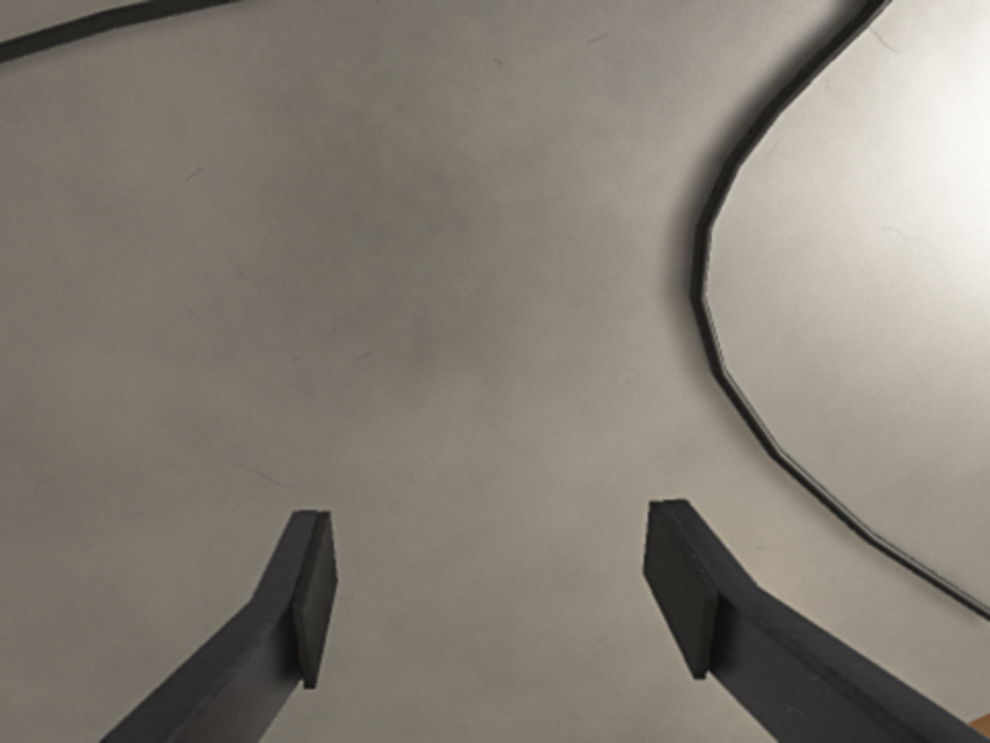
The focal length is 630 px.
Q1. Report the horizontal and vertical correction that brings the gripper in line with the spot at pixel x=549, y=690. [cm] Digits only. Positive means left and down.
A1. (-3.4, 11.6)

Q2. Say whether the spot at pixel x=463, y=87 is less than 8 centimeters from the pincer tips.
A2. Nope.

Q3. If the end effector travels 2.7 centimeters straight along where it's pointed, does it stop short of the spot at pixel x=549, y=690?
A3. Yep.

